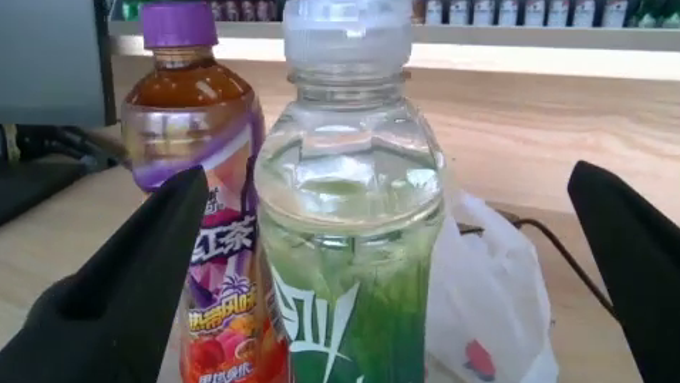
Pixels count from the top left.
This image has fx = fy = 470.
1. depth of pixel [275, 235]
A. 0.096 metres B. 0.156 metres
B. 0.156 metres
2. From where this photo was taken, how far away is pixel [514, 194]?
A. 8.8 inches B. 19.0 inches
B. 19.0 inches
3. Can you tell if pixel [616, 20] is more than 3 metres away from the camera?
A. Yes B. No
B. No
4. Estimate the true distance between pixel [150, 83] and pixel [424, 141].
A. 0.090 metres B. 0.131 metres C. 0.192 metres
B. 0.131 metres
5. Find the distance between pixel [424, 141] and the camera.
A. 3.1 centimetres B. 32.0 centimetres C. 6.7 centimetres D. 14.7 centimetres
D. 14.7 centimetres
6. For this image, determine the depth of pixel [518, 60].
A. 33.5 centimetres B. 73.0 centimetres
A. 33.5 centimetres
